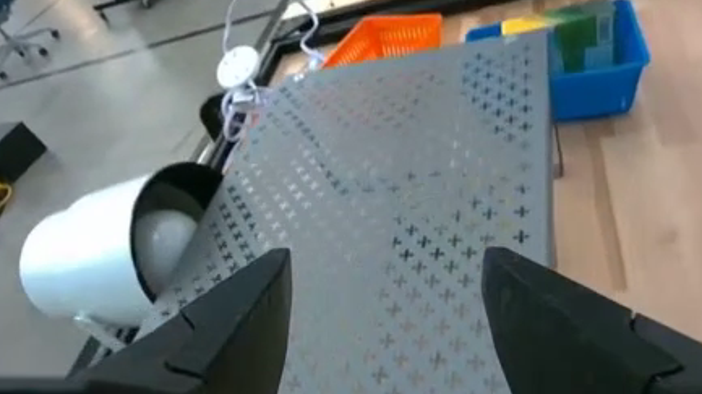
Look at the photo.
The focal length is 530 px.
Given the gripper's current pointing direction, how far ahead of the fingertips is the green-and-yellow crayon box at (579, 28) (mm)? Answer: 390
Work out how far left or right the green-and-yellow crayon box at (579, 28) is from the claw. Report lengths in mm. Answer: right 202
